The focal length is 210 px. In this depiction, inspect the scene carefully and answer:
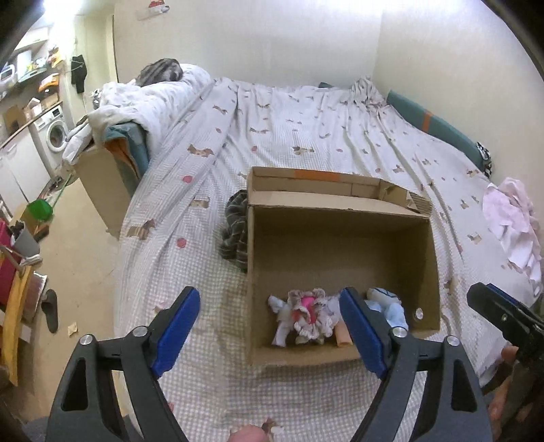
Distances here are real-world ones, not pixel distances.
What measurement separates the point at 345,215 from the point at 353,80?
1.753 meters

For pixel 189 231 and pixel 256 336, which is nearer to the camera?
pixel 256 336

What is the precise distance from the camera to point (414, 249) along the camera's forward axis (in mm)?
299

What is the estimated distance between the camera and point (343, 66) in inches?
49.01

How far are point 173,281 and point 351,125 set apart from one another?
1007mm

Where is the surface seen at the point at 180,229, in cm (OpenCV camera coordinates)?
(-18.2, -0.4, 40.1)

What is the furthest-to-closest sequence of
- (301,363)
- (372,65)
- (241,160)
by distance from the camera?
(372,65) > (241,160) > (301,363)

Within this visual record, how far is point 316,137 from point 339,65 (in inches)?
46.85

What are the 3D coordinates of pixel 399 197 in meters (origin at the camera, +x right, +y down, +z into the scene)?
(0.254, -0.066, 0.349)

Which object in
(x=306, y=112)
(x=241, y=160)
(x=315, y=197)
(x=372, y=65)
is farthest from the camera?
(x=372, y=65)

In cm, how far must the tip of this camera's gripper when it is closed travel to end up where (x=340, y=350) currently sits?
18.2

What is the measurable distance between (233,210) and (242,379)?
0.899ft

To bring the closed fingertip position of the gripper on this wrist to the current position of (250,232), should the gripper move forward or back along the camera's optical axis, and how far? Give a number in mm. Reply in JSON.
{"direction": "forward", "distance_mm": 104}

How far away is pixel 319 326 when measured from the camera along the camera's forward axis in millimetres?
241

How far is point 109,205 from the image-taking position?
690 mm

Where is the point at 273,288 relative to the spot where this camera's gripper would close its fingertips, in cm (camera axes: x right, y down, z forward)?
(0.6, 5.2, 18.3)

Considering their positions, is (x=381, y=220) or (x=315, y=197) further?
(x=315, y=197)

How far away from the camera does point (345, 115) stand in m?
1.014

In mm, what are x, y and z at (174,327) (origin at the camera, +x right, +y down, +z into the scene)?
(-41, 42, 78)

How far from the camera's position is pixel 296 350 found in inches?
9.75

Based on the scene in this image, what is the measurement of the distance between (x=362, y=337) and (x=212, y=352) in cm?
24.5

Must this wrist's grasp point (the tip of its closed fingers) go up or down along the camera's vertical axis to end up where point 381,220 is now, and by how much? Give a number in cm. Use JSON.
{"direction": "up", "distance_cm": 5.1}

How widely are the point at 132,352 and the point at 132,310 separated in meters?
0.302

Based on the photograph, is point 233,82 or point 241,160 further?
point 233,82

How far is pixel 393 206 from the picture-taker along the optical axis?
0.304 m

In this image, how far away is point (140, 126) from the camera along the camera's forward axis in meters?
0.383

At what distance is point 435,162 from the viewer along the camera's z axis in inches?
28.90
